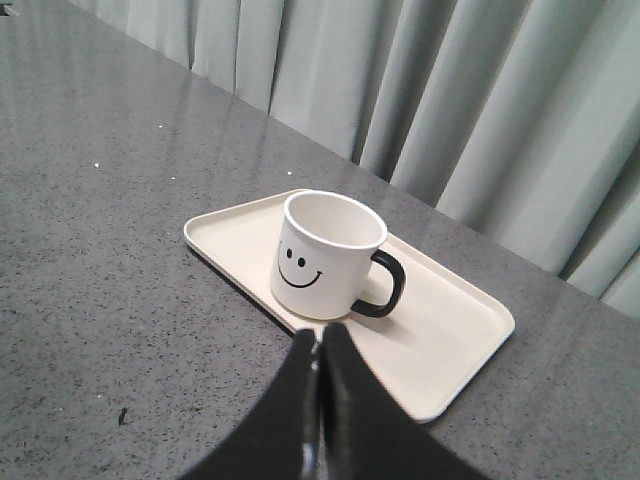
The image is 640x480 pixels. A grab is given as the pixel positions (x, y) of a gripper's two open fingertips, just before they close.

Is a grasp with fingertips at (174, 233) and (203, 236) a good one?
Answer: Yes

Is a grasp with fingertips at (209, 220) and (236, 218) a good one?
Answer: No

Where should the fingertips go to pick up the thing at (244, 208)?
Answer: [[174, 227], [211, 234]]

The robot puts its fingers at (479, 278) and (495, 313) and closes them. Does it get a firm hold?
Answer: No

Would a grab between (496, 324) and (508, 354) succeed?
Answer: No

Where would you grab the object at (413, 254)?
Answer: [[483, 340], [506, 356]]

